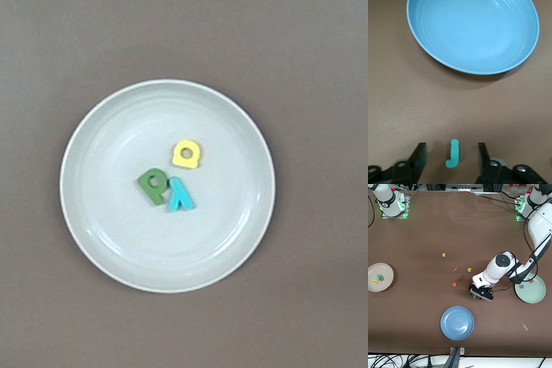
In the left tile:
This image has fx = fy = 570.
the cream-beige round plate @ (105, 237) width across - 7.9 in
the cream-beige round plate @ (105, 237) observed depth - 21.5 in
